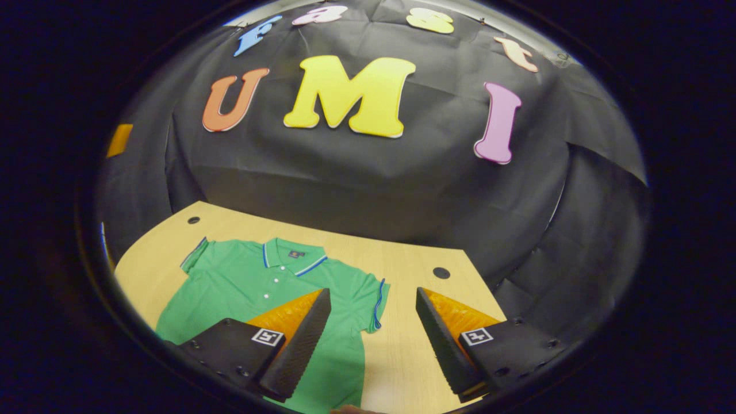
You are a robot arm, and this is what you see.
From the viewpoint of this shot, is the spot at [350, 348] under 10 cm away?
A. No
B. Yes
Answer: A.
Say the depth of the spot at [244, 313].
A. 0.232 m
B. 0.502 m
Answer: A.
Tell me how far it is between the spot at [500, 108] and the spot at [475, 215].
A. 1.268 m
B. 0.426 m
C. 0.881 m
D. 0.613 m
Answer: B.
